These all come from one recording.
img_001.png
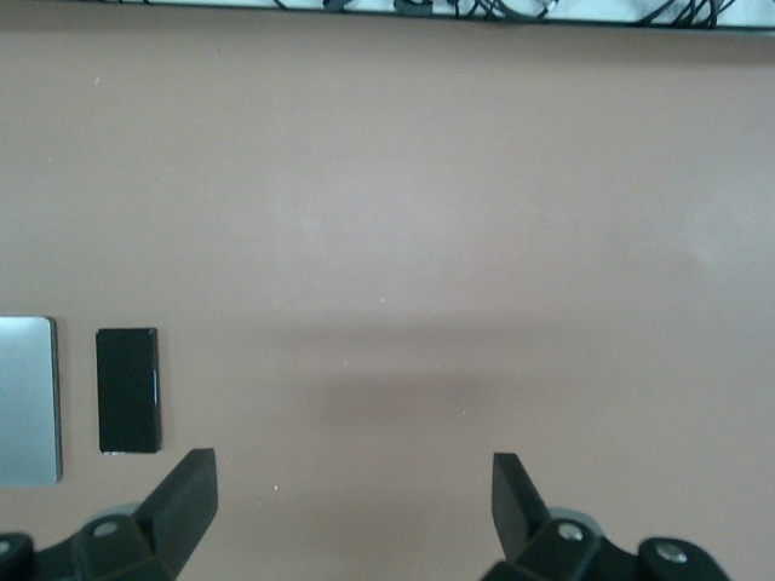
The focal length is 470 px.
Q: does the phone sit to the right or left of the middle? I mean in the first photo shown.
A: Left.
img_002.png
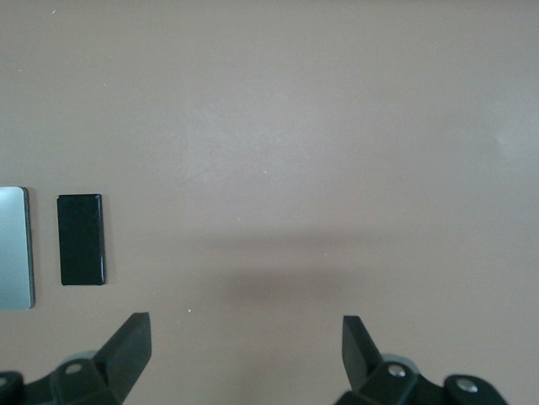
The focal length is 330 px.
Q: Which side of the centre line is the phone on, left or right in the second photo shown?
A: Left.
